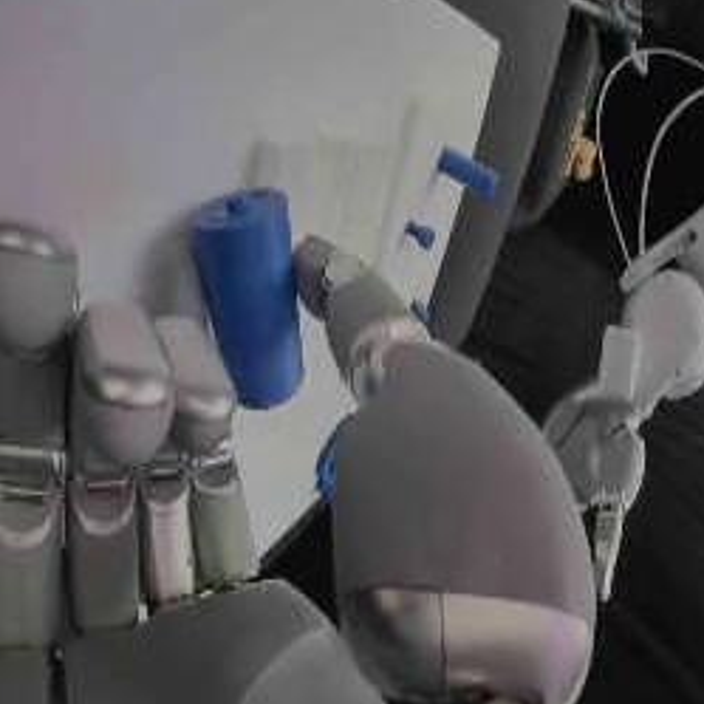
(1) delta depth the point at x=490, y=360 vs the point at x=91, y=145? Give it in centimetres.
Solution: 138
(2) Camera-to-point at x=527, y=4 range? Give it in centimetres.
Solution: 34
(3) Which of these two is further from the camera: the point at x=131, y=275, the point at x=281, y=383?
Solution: point at x=281, y=383
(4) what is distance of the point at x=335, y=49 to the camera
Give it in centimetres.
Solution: 15
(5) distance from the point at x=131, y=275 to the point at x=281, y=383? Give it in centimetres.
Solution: 7
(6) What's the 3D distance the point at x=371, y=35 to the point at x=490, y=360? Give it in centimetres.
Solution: 141
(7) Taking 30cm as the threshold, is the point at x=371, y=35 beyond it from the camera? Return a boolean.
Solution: false
